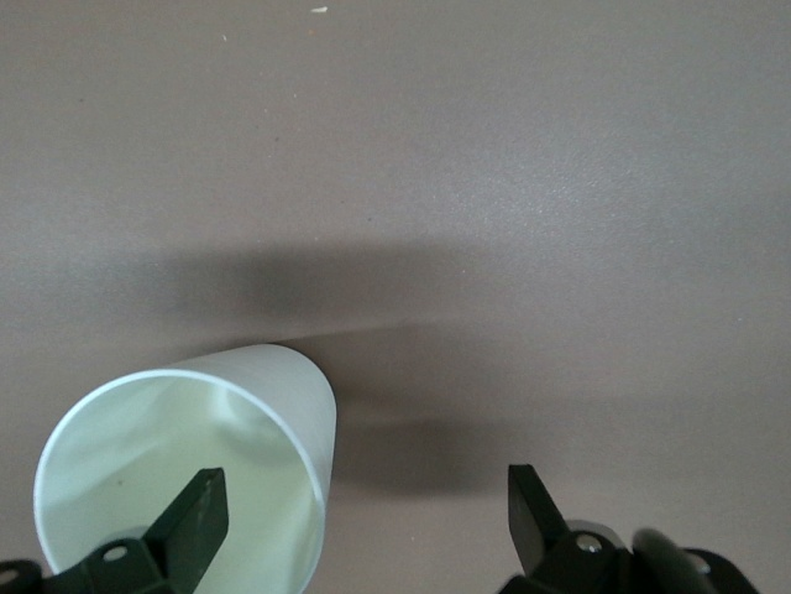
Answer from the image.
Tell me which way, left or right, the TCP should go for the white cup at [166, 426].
Left.
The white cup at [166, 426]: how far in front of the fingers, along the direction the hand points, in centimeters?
1.7 cm.
